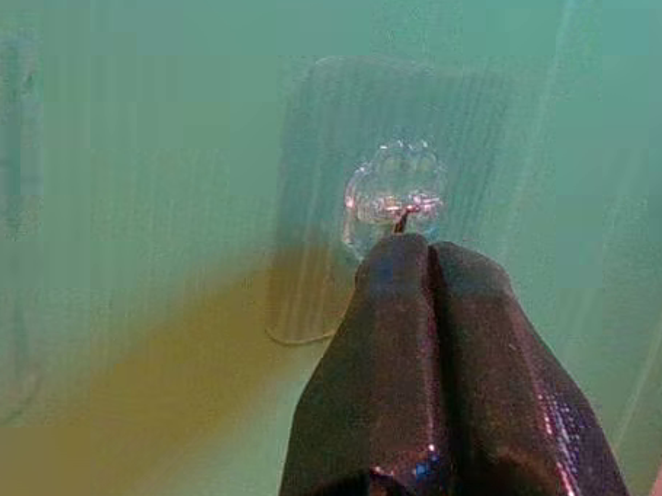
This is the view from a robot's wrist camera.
The z-distance from the camera to the point at (262, 185) is 10.8 centimetres.
From the viewpoint of this photo, the point at (243, 272) is 11.4 centimetres away.
The camera is separated from the point at (403, 121) by 11.9 centimetres.
